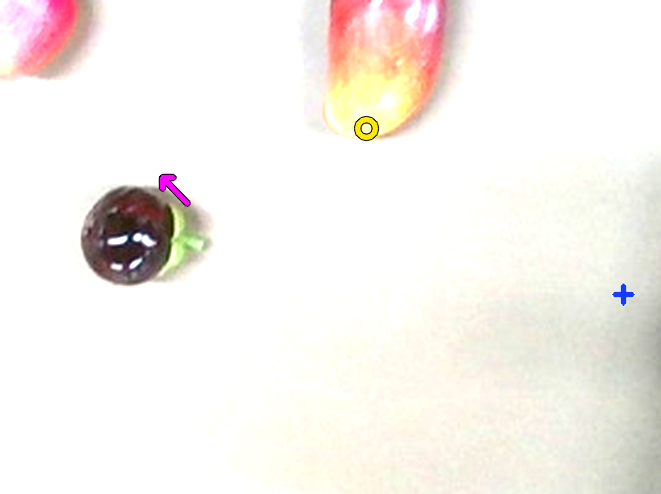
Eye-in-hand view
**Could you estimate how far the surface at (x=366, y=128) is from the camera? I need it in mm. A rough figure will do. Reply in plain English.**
Close to 562 mm.

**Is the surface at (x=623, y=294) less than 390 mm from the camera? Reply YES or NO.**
NO

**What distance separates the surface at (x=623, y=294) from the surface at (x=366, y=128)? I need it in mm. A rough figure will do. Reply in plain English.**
That's roughly 199 mm.

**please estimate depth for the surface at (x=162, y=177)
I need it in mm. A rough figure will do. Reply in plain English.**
About 615 mm from the camera.

